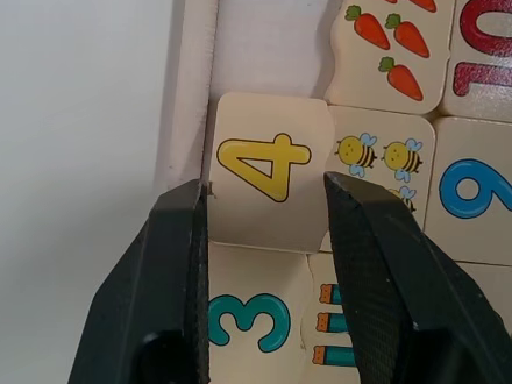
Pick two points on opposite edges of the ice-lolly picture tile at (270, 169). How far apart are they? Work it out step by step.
Actual span ≈ 3.4 cm
Opposite edges: (264, 246), (276, 97)
Span in the image = √((276 - 264)² + (246 - 97)²) = 149 px
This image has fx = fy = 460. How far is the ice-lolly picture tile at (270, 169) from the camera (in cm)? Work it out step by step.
Distance from the camera = focal length × actual span / span in the image = 460 × 3.4 / 149 = 10.5 cm
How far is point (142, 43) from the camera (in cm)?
11.2
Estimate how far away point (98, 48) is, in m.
0.112
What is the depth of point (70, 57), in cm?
11.2
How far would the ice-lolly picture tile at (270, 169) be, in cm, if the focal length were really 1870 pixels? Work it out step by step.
Distance from the camera = focal length × actual span / span in the image = 1870 × 3.4 / 149 = 42.7 cm
